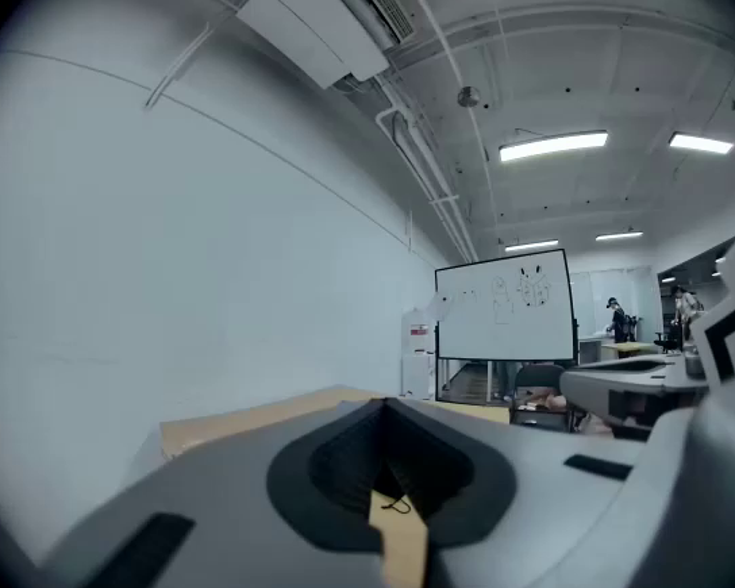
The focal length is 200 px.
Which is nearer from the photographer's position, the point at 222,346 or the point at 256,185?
the point at 222,346

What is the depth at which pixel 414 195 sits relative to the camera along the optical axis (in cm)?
277.2

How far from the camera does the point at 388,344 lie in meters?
1.827

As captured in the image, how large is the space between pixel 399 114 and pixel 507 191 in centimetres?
285.6

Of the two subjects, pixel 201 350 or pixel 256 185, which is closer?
pixel 201 350

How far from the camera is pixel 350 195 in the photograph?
1.554 m

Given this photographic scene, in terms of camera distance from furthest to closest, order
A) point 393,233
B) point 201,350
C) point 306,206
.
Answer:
point 393,233, point 306,206, point 201,350

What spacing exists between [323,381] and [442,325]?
47.78 inches

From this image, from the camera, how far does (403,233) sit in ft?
7.561

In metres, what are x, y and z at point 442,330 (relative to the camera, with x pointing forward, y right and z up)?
(1.826, 0.707, -0.344)

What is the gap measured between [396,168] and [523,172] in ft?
7.222

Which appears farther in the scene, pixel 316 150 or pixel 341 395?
pixel 316 150

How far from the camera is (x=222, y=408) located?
0.674 m

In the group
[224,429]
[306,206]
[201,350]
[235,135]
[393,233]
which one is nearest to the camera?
[224,429]

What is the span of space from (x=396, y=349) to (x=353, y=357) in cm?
66.8

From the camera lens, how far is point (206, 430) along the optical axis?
1.687 feet

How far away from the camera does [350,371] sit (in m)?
1.361

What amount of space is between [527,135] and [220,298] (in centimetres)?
338.5

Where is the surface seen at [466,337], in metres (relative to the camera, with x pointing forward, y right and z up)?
(1.668, 0.882, -0.383)

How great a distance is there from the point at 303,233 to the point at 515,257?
64.99 inches

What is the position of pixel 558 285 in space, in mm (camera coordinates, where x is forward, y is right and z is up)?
(1211, 1473, 78)

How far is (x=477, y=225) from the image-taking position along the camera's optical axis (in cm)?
420.8

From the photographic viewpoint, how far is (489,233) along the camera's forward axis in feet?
14.014
